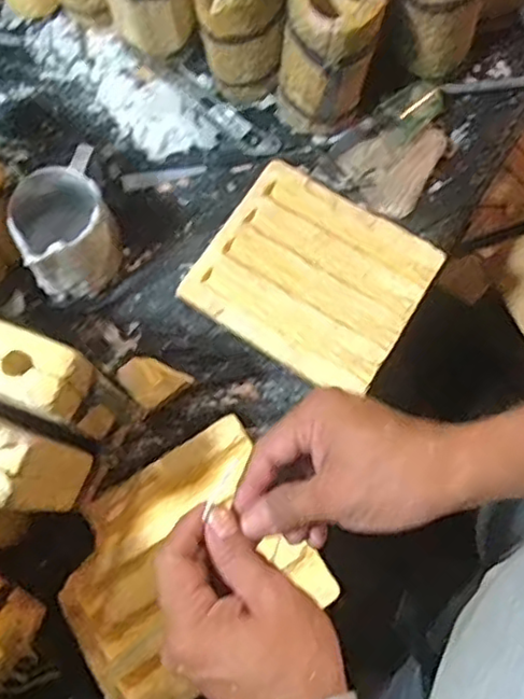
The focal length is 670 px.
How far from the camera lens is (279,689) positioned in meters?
0.340

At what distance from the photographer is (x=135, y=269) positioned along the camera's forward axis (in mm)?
707

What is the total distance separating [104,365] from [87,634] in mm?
238

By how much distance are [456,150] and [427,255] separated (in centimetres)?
13.9

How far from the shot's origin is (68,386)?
479mm

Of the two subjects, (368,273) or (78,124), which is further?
(78,124)

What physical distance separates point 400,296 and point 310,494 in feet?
1.097

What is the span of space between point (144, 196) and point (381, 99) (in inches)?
11.12

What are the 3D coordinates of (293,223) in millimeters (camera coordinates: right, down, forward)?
(32, -131, 688)

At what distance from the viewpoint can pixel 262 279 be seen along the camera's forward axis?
2.193 ft

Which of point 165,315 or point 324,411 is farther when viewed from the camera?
point 165,315

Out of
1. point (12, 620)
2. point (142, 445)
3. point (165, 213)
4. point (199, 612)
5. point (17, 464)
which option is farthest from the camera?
point (165, 213)

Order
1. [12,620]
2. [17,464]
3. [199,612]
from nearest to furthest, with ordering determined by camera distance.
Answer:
[199,612] < [17,464] < [12,620]

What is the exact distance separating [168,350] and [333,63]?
1.048ft

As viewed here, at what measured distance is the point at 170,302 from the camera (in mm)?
695

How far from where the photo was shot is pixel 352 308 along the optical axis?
0.655 meters

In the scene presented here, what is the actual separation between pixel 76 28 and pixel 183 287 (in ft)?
1.188

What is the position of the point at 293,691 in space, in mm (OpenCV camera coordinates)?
(15, 163, 340)

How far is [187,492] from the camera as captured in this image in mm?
627

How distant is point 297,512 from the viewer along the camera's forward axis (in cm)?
38.9

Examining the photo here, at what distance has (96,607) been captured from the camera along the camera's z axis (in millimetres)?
600

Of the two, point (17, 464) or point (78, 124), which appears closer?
point (17, 464)

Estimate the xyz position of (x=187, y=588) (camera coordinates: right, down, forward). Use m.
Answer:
(-0.038, 0.121, 0.359)
